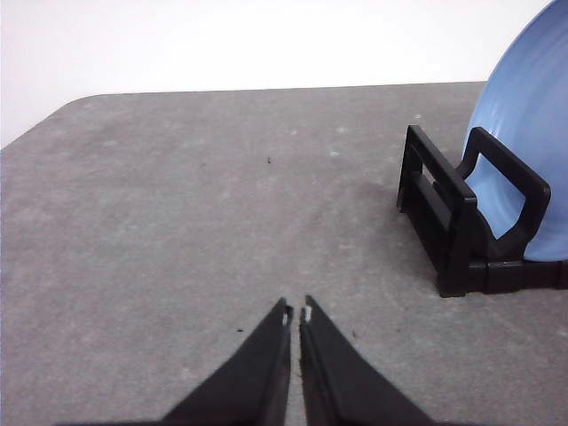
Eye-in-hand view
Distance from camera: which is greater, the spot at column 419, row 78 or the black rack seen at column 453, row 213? the spot at column 419, row 78
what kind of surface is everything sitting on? a flat, speckled grey surface
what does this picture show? a mostly empty grey surface with a black rack holding a blue plate-like object on the right, and dark, blurry gripper tips at the bottom.
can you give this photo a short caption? blue plate in a black rack
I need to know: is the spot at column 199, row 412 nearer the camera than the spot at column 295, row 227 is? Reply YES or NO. YES
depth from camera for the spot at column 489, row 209 about 0.320 meters
